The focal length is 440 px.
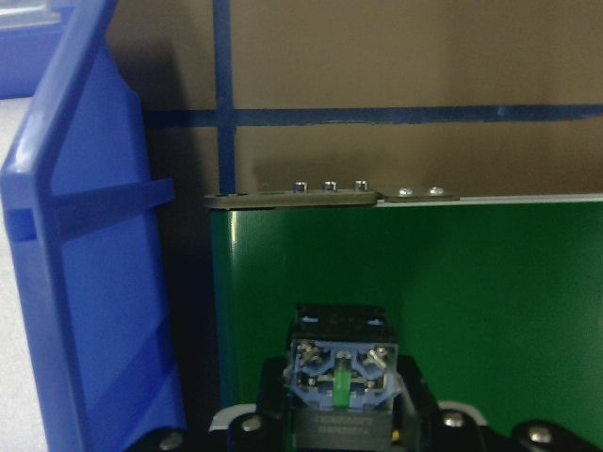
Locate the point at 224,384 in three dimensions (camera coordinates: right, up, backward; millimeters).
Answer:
(-39, -78, -217)

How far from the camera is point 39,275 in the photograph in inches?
5.40

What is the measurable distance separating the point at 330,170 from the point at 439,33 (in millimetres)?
102

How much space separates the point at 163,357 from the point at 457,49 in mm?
252

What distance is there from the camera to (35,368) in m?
0.14

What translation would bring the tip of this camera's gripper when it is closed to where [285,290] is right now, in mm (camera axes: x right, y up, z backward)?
(-21, 28, -46)

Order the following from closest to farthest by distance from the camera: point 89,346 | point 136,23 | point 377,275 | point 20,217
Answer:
point 20,217 < point 89,346 < point 377,275 < point 136,23

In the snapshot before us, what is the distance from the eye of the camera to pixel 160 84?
26.2 centimetres

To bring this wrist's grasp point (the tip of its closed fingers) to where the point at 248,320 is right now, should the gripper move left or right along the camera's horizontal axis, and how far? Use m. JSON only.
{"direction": "left", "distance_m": 0.039}

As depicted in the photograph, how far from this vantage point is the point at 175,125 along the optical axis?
266mm

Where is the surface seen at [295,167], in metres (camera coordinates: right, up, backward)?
(-0.005, 0.037, -0.270)

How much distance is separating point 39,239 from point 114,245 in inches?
2.44

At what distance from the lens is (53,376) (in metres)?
0.14

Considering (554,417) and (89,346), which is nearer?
(89,346)

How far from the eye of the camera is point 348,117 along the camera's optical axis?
26.5cm

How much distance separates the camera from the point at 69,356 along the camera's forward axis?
0.472ft

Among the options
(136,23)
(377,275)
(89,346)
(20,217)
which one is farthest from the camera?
(136,23)

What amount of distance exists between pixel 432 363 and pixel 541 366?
0.05m

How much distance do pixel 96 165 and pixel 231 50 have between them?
11.5 centimetres

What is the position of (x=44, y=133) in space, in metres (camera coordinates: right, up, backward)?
(-0.085, 0.031, -0.143)

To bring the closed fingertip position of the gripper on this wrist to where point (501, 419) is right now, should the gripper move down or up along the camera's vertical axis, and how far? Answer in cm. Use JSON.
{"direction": "down", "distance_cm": 3.8}

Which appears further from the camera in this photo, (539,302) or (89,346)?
(539,302)

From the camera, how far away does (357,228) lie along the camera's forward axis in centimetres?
20.2

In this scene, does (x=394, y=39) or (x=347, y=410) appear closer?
(x=347, y=410)

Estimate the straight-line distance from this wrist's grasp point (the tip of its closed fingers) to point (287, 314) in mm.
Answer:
55

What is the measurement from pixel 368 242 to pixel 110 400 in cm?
13.0

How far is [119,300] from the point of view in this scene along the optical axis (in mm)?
199
